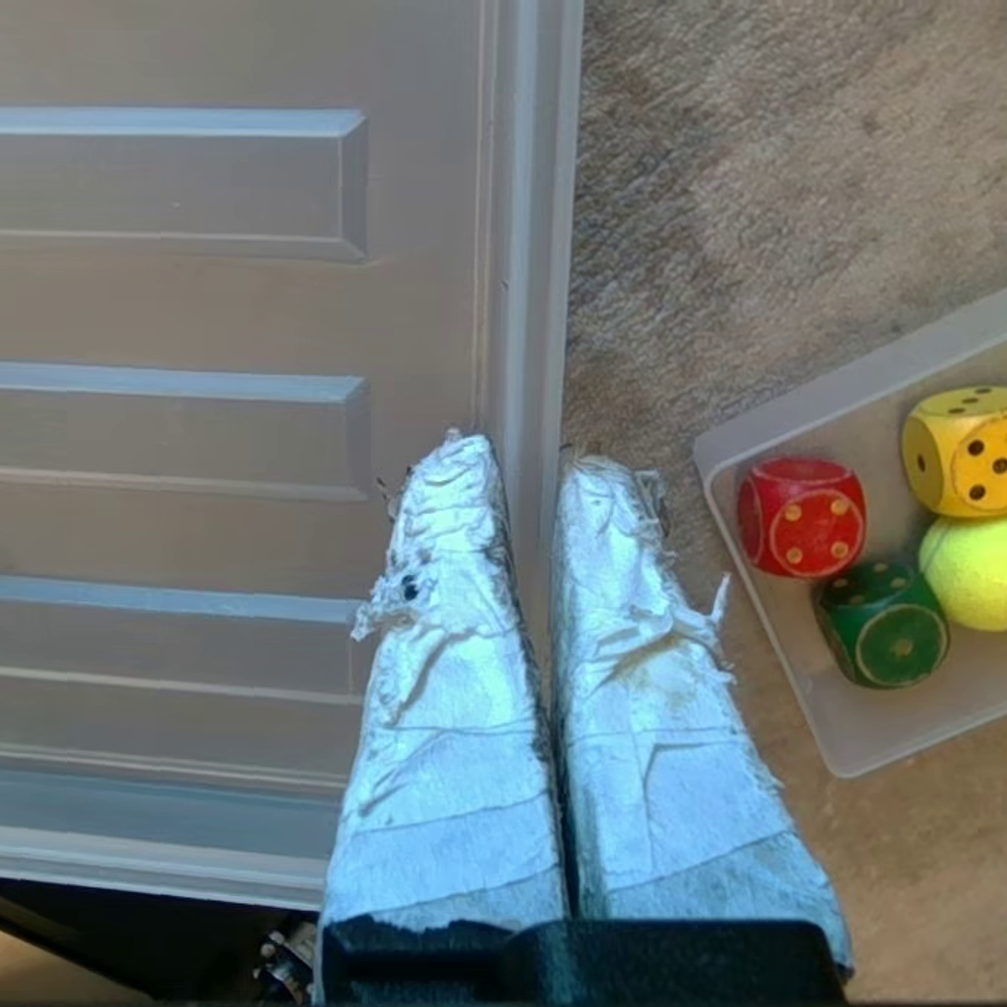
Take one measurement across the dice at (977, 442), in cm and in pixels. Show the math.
Physical size ~ 6.2 cm
Edge pixels: (977, 386), (977, 517)
Apparent size = 517 - 386 = 131 px
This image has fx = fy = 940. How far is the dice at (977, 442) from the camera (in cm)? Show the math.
Depth = focal length * physical size / apparent size = 940 * 6.2 / 131 = 44.5 cm
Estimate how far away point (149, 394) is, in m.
0.249
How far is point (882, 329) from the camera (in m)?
0.453
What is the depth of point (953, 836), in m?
0.546
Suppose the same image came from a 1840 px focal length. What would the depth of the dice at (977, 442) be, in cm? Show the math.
Depth = focal length * physical size / apparent size = 1840 * 6.2 / 131 = 87.1 cm
